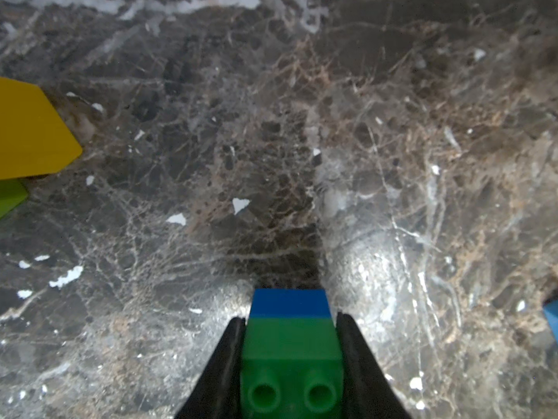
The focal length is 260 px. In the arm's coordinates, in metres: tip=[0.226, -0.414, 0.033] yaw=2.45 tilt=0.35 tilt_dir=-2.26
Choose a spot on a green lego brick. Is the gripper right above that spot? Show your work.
Green lego brick: pixel (292, 358)
Going straight down, the gripper lands at: (285, 326)
Error right in the image ≈ 0.002 m
Error up in the image ≈ 0.007 m (measured in the arm's xy plane; from this camera angle, the point appears below the landing spot)
Image right, in the arm's axes = (cos(yaw), sin(yaw)) = (cos(2.45), sin(2.45)) = (-0.770, 0.638)
Image up, in the arm's axes = (-sin(yaw), cos(yaw)) = (-0.638, -0.770)
Move = error right × image right + error up × image up = 0.002 × (-0.770, 0.638) + 0.007 × (-0.638, -0.770) = (-0.006, -0.004) m
Target = tip + move = (0.226, -0.414) + (-0.006, -0.004) = (0.220, -0.418) m
Length of the move = √((-0.006)² + (-0.004)²) = 0.007 m
Lined up (within 0.02 m)? 0.007 < 0.02, so yes
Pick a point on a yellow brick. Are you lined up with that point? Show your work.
Yellow brick: pixel (3, 114)
Going straight down, the gripper lands at: (285, 326)
Error right in the image ≈ -0.096 m
Error up in the image ≈ 0.071 m
Image right, in the arm's axes = (cos(yaw), sin(yaw)) = (cos(2.45), sin(2.45)) = (-0.770, 0.638)
Image up, in the arm's axes = (-sin(yaw), cos(yaw)) = (-0.638, -0.770)
Move = error right × image right + error up × image up = -0.096 × (-0.770, 0.638) + 0.071 × (-0.638, -0.770) = (0.029, -0.116) m
Target = tip + move = (0.226, -0.414) + (0.029, -0.116) = (0.255, -0.530) m
Length of the move = √(0.029² + (-0.116)²) = 0.120 m
Lined up (within 0.02 m)? 0.120 ≥ 0.02, so no
